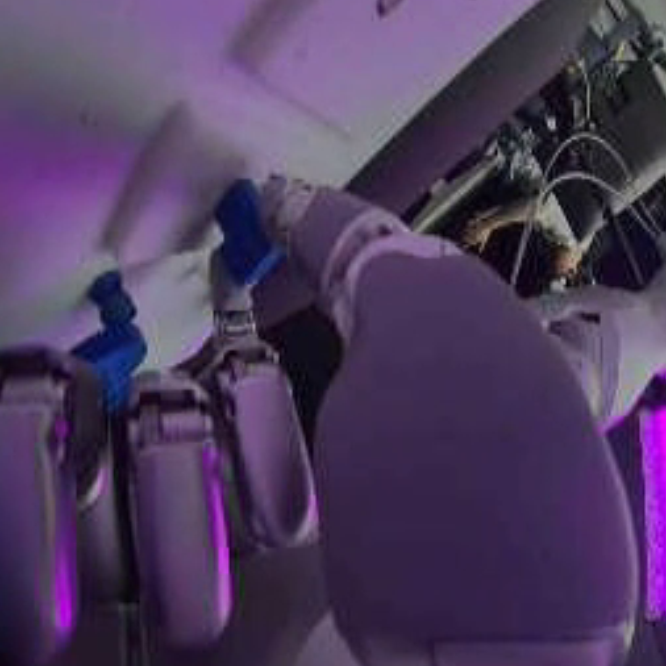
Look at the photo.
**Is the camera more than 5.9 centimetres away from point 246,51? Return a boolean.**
True

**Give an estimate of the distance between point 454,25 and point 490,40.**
6.8 centimetres

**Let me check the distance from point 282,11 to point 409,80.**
9.9 centimetres

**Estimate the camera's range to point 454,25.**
13.0 centimetres

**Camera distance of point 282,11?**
7.5 centimetres

